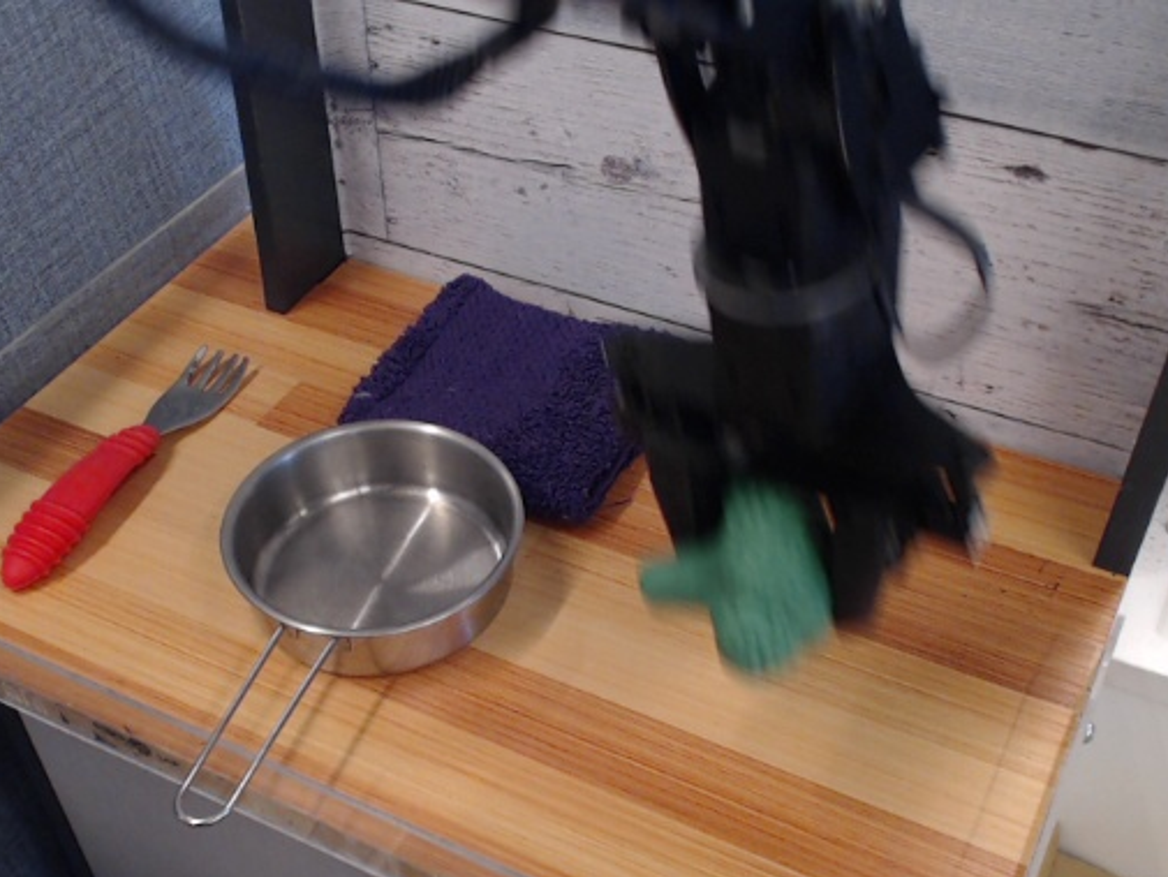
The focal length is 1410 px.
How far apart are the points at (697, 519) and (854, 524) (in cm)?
5.4
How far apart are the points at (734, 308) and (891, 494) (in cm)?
6.8
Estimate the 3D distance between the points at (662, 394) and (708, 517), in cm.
4.2
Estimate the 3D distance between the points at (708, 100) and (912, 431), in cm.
9.3
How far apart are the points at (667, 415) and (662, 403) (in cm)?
0.3
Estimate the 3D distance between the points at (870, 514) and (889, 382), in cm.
3.4
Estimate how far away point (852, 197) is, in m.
0.284
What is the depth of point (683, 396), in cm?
35.6
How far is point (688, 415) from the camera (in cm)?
36.8
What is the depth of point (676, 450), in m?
0.367
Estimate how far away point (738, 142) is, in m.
0.286
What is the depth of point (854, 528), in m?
0.347
